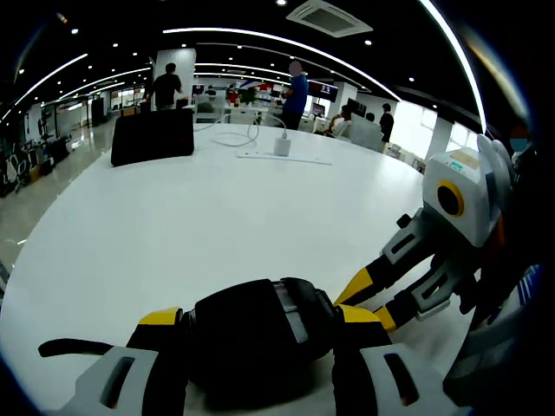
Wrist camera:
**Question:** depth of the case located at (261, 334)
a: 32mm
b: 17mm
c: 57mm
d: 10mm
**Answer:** c

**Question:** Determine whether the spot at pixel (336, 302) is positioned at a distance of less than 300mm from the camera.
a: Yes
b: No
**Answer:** a

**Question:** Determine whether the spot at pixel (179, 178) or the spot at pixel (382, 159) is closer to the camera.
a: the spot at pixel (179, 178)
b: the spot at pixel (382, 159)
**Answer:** a

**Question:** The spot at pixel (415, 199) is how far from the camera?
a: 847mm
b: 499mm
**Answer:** b

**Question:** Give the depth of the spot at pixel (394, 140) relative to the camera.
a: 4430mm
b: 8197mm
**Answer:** a

